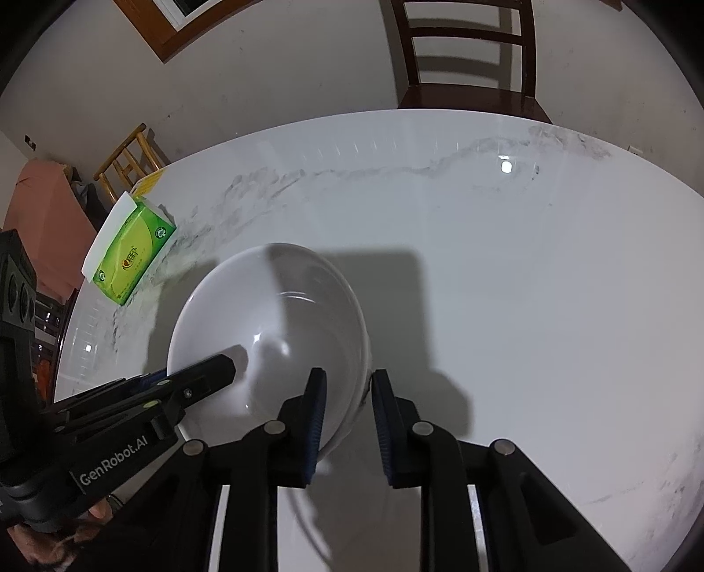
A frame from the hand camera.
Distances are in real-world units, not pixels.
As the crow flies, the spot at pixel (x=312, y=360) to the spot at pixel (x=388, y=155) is 0.194 m.
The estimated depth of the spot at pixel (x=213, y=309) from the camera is 0.146 m.
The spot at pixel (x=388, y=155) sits 0.224 m from the camera.
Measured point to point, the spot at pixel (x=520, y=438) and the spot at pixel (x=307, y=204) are 0.238 m apart.
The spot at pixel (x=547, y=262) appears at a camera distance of 0.145 m.
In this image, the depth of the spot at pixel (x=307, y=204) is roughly 0.227 m.
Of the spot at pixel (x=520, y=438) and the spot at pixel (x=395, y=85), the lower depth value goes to the spot at pixel (x=520, y=438).
